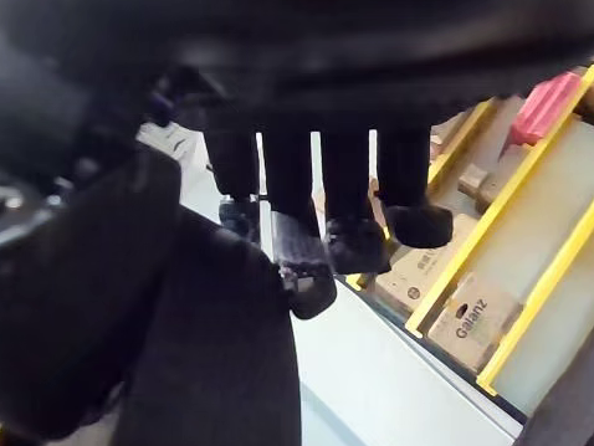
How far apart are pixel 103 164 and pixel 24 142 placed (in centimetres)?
1.1

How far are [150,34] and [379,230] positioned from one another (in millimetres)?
92

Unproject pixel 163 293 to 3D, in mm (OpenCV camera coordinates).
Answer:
(-26, 14, 73)

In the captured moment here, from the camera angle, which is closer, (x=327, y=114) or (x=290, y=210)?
(x=327, y=114)

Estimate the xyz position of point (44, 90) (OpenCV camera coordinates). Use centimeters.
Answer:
(-3.6, -1.9, 5.2)

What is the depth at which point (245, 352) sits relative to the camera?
82mm

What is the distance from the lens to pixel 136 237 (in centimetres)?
6.2

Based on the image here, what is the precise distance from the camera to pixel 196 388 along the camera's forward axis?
0.073 metres

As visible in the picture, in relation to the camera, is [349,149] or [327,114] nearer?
[327,114]

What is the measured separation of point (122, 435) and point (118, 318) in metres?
0.019

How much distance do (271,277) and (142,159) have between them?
0.046 m

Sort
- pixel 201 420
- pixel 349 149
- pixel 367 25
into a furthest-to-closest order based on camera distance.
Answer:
pixel 349 149
pixel 201 420
pixel 367 25

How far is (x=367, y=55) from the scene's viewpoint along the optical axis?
5.3 cm

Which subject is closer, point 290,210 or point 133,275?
point 133,275

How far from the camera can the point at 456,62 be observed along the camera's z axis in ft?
0.181

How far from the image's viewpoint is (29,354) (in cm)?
5.6

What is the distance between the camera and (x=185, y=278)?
7.7 cm

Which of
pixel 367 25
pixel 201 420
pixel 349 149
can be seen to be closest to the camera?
pixel 367 25

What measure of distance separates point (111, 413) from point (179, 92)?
5.5 centimetres

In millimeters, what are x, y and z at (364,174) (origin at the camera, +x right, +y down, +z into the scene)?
(21, -15, 119)

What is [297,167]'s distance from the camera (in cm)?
11.6

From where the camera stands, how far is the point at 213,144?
112 millimetres

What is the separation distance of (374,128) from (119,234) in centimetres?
5.1
